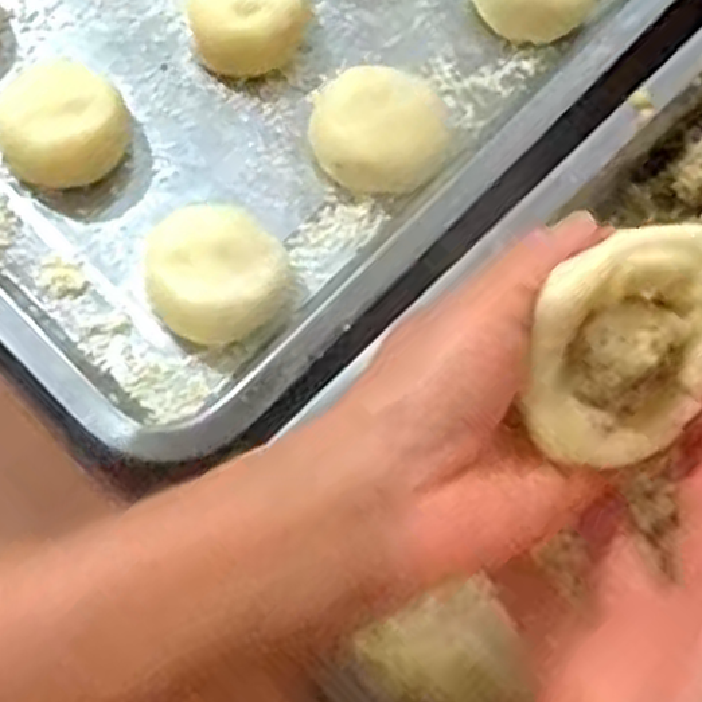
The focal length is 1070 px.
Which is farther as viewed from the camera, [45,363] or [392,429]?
[45,363]

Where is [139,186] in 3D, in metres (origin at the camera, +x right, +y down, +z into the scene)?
(-0.086, -0.067, 0.428)

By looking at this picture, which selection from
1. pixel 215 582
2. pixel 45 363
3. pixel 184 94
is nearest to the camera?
pixel 215 582

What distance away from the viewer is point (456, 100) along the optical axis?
1.498 feet

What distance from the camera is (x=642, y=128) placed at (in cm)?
40.8

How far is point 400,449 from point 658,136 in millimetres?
221

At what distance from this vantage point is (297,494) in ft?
0.864

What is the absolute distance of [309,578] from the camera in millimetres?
260

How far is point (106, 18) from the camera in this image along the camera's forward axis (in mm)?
454

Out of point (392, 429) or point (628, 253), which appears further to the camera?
point (628, 253)

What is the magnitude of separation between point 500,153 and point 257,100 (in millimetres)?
110

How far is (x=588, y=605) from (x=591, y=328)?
0.082 meters

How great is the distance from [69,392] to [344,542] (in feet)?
0.444

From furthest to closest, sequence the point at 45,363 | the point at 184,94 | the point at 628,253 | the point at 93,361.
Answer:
the point at 184,94, the point at 93,361, the point at 45,363, the point at 628,253

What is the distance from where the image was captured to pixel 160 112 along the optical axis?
1.445 feet

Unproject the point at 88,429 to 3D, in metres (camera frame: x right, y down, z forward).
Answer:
(-0.087, 0.026, 0.353)

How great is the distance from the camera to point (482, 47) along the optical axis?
46.3cm

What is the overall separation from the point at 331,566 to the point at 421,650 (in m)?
0.117

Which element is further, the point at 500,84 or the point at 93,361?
the point at 500,84

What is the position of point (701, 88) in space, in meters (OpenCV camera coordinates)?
(0.139, -0.104, 0.426)

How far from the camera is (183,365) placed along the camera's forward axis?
40.3 centimetres

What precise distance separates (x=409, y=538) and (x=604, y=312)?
0.277 feet

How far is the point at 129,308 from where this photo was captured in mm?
407
